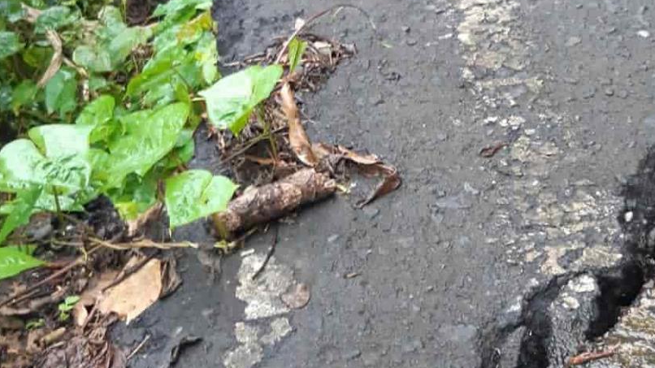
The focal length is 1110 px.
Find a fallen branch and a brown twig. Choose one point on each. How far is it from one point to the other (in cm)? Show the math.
Fallen branch: pixel (272, 201), depth ≈ 178.6 cm
Brown twig: pixel (29, 290), depth ≈ 197.2 cm
Difference across the image ≈ 48.2 cm
Depth difference = 197.2 − 178.6 = 18.6 cm
Distance = √(difference across the image² + depth difference²) = √(48.2² + 18.6²) = 51.7 cm
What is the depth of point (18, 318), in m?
1.939
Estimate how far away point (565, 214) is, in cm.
168.7
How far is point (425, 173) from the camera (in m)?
1.804
